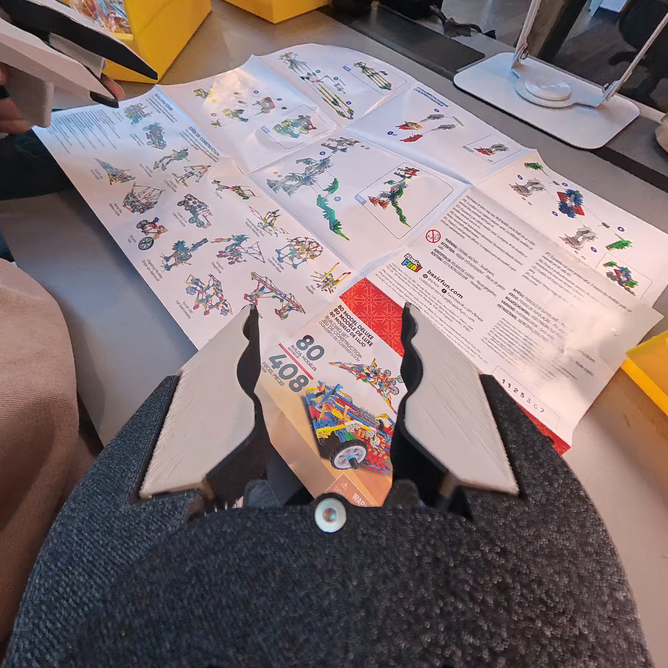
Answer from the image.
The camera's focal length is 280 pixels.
1. Please tell me the depth of pixel [202, 261] as seen from the camera. In cm, please. Answer in JSON.
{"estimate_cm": 24.8}
2. which one closer to camera, pixel [87, 411] or pixel [652, 168]? Answer in JSON.
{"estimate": "pixel [87, 411]"}
3. So how far away from us is pixel [243, 446] in this picture, in cm? Answer in JSON.
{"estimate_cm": 6.7}
4. Pixel [70, 38] is how far from the camera, in cm? Answer in JSON.
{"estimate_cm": 22.6}
5. Compute the depth of pixel [566, 30] in camera coordinates. In cm, please. Answer in JSON.
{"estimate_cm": 138.2}
6. How far is pixel [631, 519] from where the picture was taken, in cm? Answer in JSON.
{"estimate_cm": 17.4}
